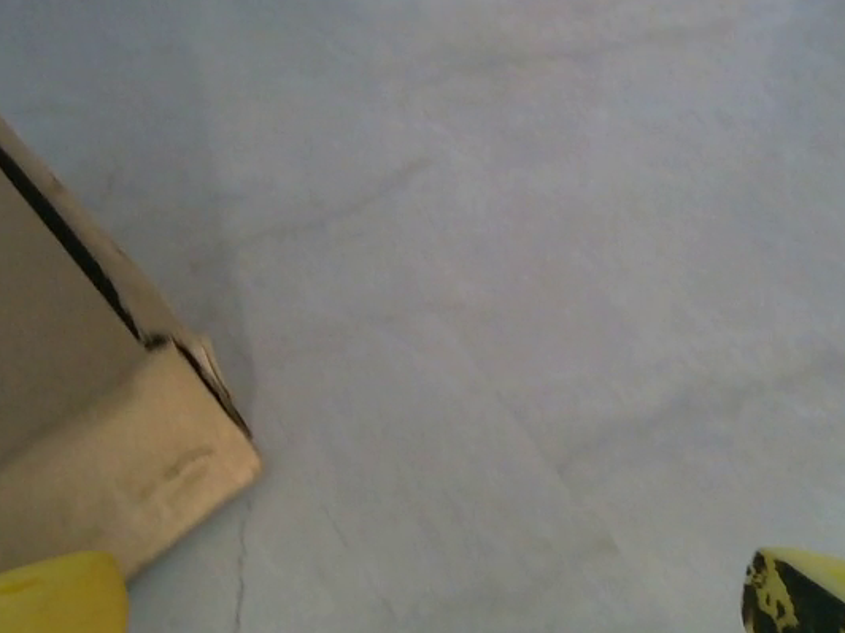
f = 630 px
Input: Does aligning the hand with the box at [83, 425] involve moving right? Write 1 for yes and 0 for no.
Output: 0
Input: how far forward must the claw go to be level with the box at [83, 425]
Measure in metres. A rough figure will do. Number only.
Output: 0.04
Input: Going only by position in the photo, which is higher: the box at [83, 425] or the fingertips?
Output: the box at [83, 425]
